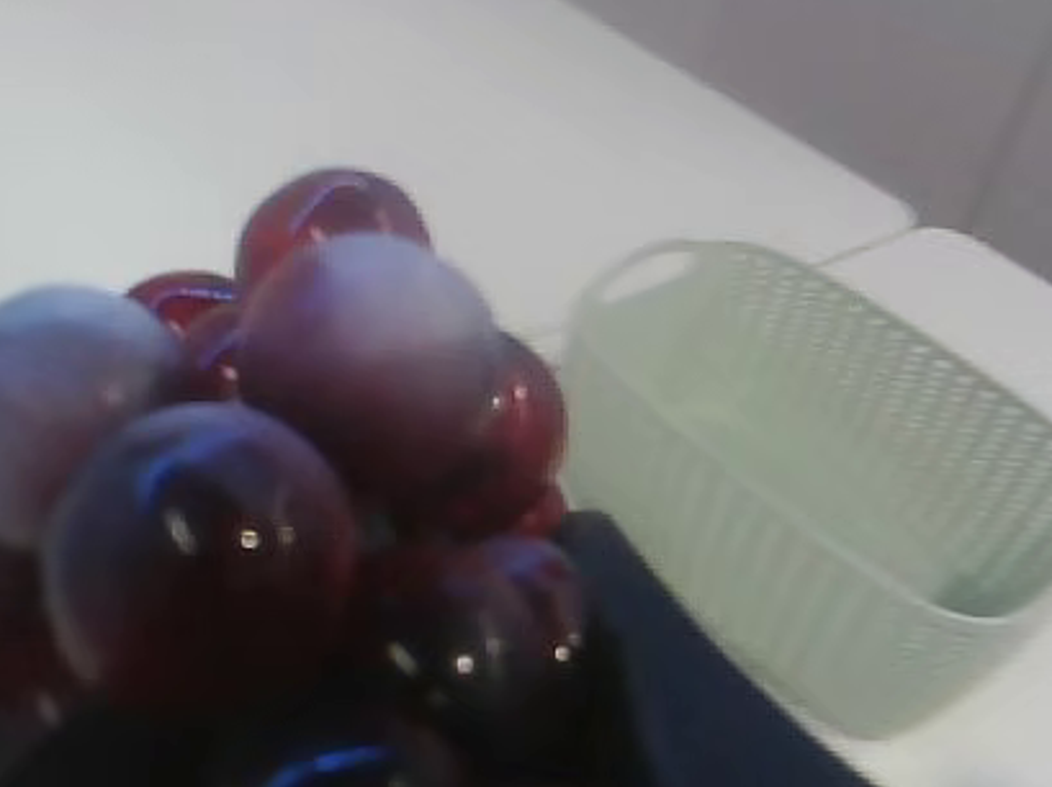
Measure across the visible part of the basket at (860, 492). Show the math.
Real size ~ 21.5 cm
Edge pixels: (603, 279), (1014, 645)
Size in pixels = sqrt((1014 - 603)**2 + (645 - 279)**2) = 550 px
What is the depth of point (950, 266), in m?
0.768
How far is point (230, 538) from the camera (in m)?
0.079
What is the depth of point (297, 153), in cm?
73.9
